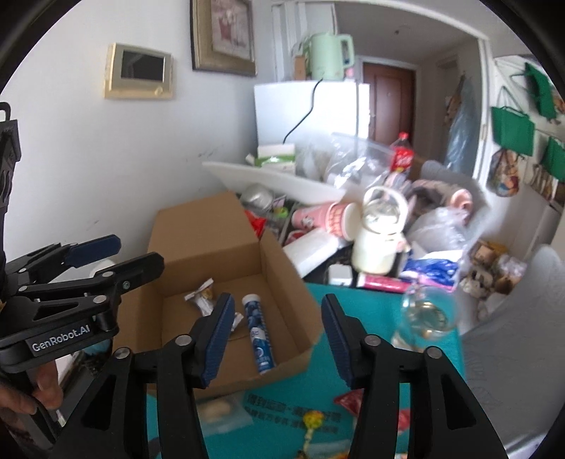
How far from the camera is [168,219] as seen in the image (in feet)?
1.608

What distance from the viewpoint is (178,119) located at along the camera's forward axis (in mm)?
549

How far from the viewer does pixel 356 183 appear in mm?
544

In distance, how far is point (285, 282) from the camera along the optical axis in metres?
0.314

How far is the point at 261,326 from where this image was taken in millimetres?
322

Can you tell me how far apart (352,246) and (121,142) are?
0.639 meters

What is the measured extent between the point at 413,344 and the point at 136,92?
768 millimetres

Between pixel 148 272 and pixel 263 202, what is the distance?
0.461 meters

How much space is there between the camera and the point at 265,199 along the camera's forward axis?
565 mm

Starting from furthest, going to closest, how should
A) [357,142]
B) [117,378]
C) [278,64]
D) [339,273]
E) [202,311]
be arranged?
[278,64], [357,142], [339,273], [202,311], [117,378]

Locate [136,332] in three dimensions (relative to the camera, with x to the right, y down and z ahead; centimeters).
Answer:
(-20.3, 13.1, 24.2)

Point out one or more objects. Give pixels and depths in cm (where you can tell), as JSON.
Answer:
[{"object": "packet", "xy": [203, 299], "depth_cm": 34.2}, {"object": "clear glass", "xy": [426, 318]}, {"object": "tube", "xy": [258, 333], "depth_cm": 31.3}]

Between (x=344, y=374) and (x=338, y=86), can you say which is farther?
(x=338, y=86)

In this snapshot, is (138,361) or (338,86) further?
(338,86)

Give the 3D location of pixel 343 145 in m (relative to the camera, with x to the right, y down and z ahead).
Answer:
(0.173, -0.253, 0.520)

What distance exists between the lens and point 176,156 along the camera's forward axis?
1.915 ft

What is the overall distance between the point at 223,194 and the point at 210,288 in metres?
0.297

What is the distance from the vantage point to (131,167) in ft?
1.436
